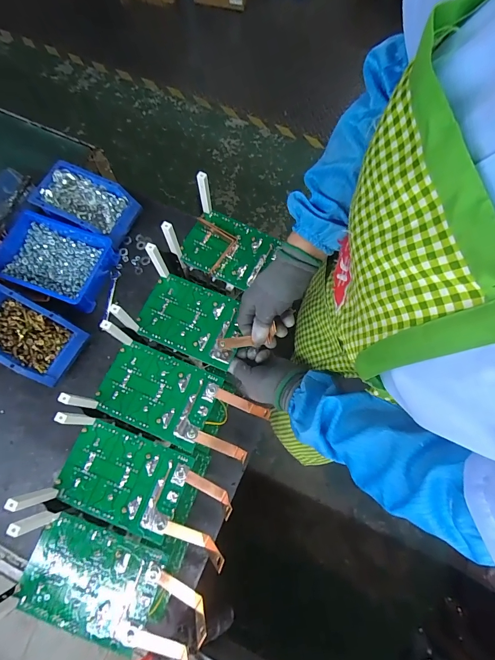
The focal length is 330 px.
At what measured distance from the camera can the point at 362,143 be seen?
351mm

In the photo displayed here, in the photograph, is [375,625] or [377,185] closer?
[377,185]

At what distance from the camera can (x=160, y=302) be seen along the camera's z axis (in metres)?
0.521

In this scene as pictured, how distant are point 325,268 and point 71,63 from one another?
2.164 metres

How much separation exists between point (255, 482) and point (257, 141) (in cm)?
157.6

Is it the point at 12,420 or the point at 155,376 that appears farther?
the point at 12,420

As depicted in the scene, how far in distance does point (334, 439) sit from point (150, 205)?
0.621 metres

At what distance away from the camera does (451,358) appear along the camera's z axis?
188 millimetres

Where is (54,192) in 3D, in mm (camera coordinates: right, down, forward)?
(-385, -274, 654)

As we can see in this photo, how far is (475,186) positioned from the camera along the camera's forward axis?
0.166 meters

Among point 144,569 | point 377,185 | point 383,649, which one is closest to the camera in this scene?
point 377,185

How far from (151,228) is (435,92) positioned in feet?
2.035

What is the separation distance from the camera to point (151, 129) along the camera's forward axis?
1640mm

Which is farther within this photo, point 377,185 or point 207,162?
point 207,162

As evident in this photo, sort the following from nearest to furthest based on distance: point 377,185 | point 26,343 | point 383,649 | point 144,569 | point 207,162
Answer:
point 377,185 → point 144,569 → point 26,343 → point 383,649 → point 207,162

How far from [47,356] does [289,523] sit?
95.2 centimetres

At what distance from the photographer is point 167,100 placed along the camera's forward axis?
5.559ft

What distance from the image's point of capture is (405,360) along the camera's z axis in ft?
0.704

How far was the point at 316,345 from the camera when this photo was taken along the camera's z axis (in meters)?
0.493

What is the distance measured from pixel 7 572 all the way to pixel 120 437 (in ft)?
1.063

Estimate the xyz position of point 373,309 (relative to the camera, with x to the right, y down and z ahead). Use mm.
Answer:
(94, -15, 244)

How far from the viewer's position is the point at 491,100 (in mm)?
166

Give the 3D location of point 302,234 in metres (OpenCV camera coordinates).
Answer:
(0.069, -0.120, 0.411)
